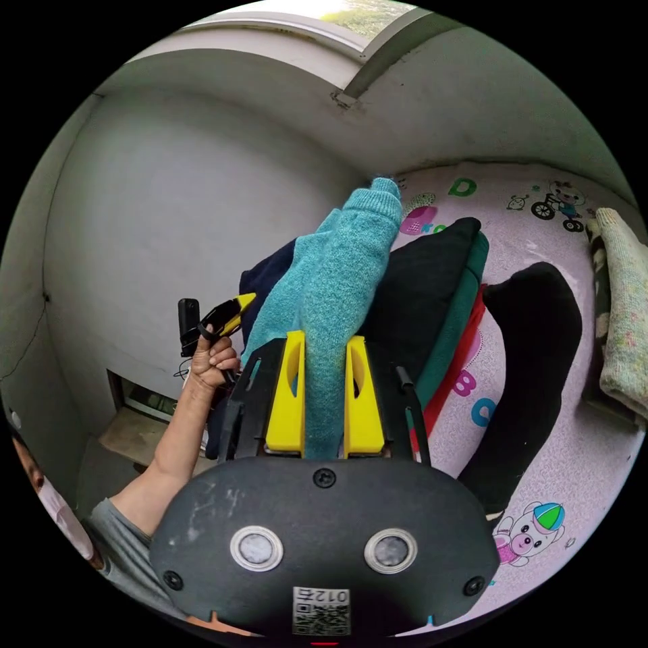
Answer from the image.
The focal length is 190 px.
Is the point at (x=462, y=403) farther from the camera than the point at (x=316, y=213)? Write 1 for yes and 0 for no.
0

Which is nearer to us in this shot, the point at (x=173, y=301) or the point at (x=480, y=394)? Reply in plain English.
It looks like the point at (x=480, y=394) is nearer.

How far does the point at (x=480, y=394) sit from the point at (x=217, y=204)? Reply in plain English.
Straight line: 145.4 cm.

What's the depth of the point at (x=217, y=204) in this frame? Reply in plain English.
It's 90.8 cm away.

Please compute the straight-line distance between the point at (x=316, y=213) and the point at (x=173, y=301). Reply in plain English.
Roughly 120.6 cm in a straight line.

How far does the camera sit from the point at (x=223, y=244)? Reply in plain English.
Depth: 105.3 cm.

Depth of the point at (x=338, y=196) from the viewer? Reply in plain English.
Somewhere near 107.9 cm.

